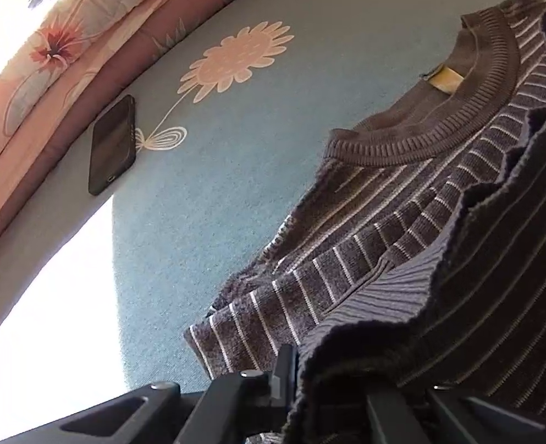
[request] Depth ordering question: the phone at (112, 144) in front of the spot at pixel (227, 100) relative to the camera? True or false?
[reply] False.
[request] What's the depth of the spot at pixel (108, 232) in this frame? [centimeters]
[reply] 38.9 cm.
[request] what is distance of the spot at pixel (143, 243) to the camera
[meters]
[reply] 0.348 m.
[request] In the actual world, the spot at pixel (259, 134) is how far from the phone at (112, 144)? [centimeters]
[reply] 23.8 cm.
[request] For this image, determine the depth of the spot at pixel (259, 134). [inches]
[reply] 13.7 in.
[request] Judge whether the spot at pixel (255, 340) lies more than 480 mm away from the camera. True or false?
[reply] False.
